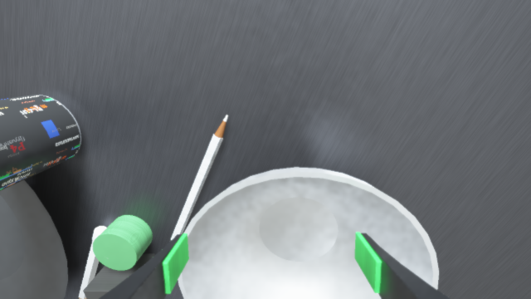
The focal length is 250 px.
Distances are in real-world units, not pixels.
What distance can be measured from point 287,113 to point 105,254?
0.615 feet

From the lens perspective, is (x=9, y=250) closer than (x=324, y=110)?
No

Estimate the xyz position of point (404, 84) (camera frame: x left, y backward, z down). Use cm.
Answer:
(-9.0, -16.1, -4.2)

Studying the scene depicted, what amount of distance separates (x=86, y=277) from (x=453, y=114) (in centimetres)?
34.0

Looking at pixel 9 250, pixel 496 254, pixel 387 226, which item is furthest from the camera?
pixel 9 250

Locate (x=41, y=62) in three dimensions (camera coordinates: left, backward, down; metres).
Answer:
(0.161, -0.178, -0.062)

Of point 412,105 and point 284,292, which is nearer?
point 412,105

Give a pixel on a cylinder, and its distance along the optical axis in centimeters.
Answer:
(122,242), 19.8 centimeters

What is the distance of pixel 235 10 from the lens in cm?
15.5

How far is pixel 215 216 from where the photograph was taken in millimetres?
172

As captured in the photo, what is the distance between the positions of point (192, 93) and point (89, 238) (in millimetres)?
178

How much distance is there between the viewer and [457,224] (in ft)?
0.633

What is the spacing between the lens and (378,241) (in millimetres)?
181

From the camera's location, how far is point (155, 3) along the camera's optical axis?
0.518ft

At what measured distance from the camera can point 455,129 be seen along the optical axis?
6.61 inches

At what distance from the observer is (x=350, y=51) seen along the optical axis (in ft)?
0.515

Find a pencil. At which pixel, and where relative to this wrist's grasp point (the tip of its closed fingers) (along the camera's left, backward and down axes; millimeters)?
(200, 179), offset (53, -59, -28)

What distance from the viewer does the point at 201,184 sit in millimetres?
195

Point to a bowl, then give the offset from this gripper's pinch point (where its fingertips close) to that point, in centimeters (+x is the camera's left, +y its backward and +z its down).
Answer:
[298,238], offset (-2.4, -7.4, 2.3)

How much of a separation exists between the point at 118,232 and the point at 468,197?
27.2 centimetres
